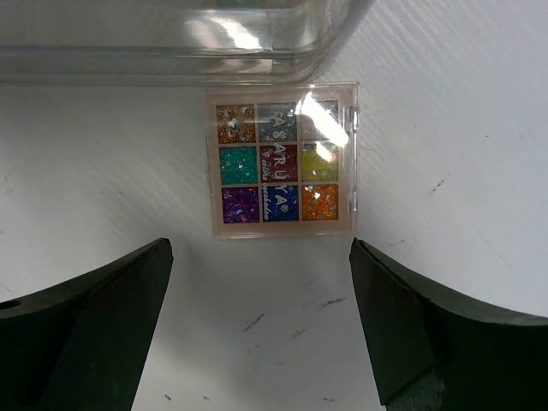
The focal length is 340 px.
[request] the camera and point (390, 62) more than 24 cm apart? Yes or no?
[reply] no
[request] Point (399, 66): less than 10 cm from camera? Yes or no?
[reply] no
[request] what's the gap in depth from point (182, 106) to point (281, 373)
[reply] 2.7 cm
